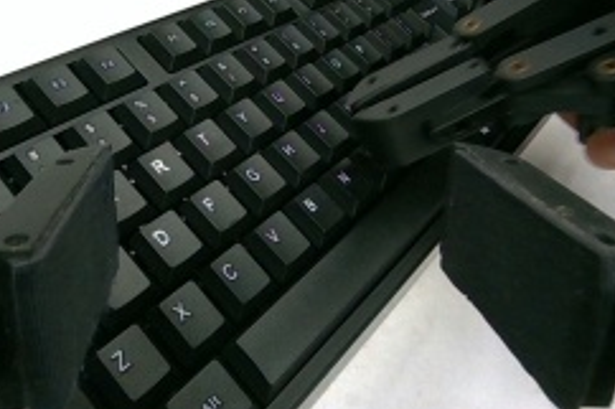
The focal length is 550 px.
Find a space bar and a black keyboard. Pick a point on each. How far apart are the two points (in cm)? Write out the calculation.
Space bar: at (298, 323), depth ≈ 15.2 cm
Black keyboard: at (278, 234), depth ≈ 16.5 cm
Offset across the image ≈ 2.3 cm
Depth offset = 16.5 − 15.2 = 1.3 cm
Total distance = √(offset across the image² + depth offset²) = √(2.3² + 1.3²) = 2.6 cm
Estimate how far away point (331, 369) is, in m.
0.166
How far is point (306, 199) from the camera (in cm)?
17.7
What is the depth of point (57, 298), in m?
0.072
